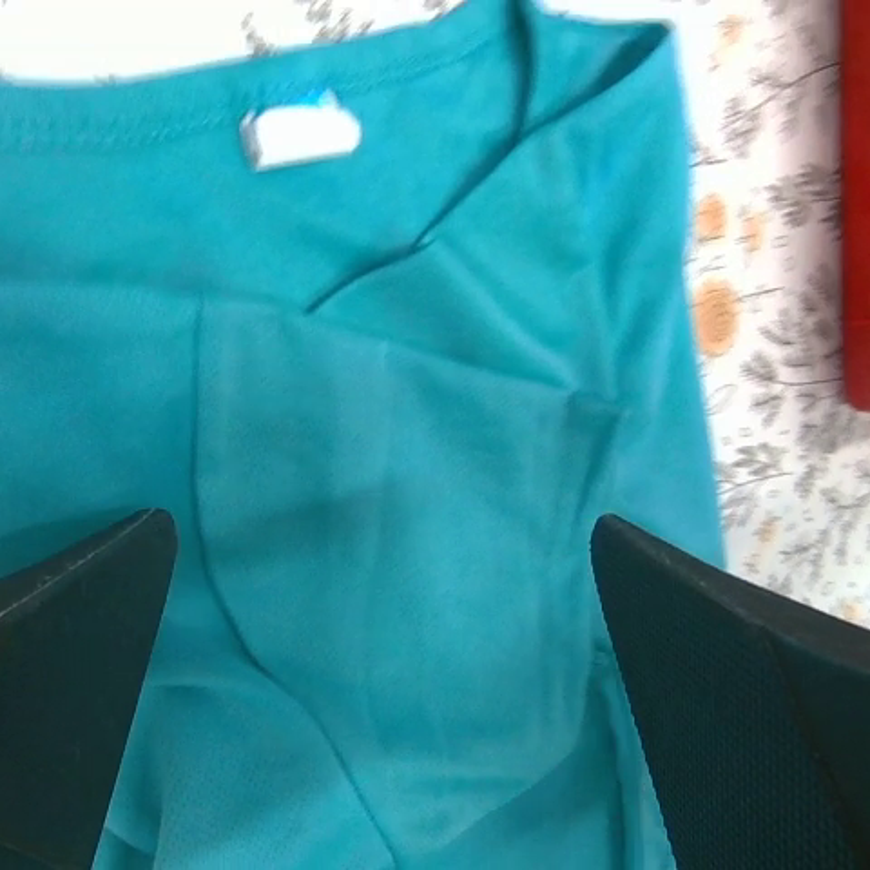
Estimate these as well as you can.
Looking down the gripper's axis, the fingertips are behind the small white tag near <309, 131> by 8.9 cm.
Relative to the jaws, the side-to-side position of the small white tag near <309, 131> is 1.8 cm to the left.
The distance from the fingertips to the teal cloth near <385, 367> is 4.8 cm.
